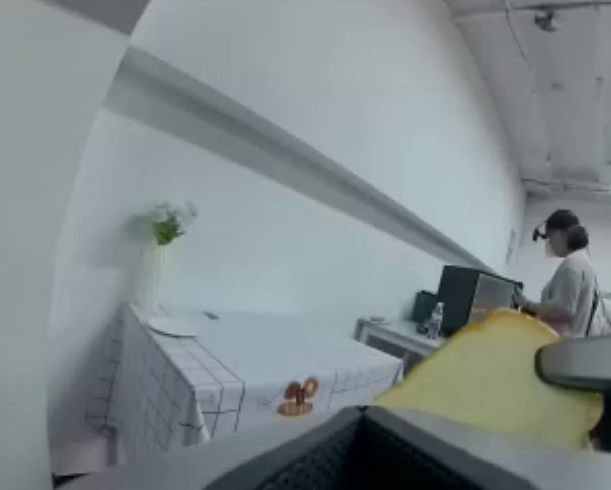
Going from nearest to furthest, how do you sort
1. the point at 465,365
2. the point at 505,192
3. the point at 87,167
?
the point at 465,365
the point at 87,167
the point at 505,192

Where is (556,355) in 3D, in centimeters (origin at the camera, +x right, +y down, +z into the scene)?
(13.6, 6.1, 12.9)

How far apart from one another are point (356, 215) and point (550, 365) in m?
1.398

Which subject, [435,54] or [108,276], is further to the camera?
[435,54]

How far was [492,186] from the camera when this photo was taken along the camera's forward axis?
281.1 centimetres

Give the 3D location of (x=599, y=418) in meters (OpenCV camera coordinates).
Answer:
(0.157, 0.096, 0.107)

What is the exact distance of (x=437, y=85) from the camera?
5.915 ft

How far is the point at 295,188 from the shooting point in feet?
3.984

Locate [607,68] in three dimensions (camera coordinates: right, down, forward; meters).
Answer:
(2.485, -1.601, 1.695)

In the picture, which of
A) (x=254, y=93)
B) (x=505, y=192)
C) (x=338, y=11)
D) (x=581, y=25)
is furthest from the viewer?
(x=505, y=192)

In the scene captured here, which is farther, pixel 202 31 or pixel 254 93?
pixel 254 93

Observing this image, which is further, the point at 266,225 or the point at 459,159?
the point at 459,159

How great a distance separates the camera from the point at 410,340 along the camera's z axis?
151.9 centimetres

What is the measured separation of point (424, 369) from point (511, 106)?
358.8 cm

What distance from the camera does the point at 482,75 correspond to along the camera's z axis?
2.437 m

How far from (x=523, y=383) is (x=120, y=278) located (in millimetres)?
949

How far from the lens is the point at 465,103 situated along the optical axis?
2.150 m

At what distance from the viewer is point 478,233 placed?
262.7 cm

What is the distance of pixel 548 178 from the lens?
3.648 meters

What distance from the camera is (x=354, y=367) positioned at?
34.71 inches

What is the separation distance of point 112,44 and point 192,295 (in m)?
0.737

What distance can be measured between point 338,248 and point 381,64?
934 millimetres

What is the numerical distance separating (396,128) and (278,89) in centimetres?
75.0
